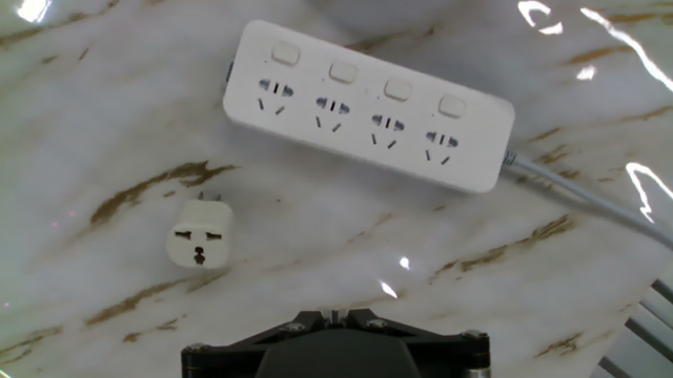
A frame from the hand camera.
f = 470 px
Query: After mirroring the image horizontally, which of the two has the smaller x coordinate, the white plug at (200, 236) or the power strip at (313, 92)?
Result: the power strip
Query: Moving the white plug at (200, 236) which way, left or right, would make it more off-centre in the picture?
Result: left
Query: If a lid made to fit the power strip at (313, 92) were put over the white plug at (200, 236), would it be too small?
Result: no
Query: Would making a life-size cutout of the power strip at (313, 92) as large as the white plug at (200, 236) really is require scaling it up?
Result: no
